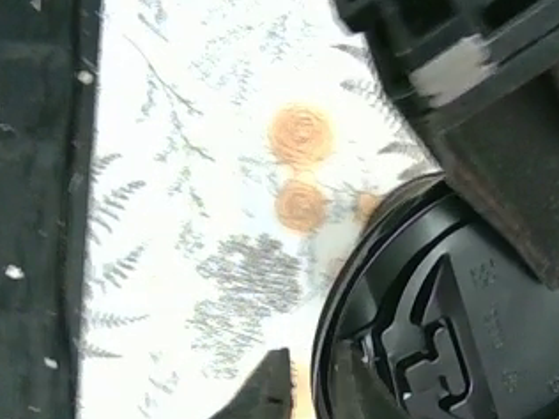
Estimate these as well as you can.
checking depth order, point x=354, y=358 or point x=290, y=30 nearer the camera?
Point x=354, y=358.
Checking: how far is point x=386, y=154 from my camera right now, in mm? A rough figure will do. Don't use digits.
Four hundred six millimetres.
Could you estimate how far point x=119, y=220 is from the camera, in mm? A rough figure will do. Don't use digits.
Three hundred eighty-six millimetres.
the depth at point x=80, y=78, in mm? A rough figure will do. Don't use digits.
Three hundred ninety-six millimetres.
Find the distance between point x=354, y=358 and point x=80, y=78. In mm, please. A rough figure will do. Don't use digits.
Three hundred nine millimetres.
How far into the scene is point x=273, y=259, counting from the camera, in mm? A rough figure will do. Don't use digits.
Three hundred ninety-two millimetres.
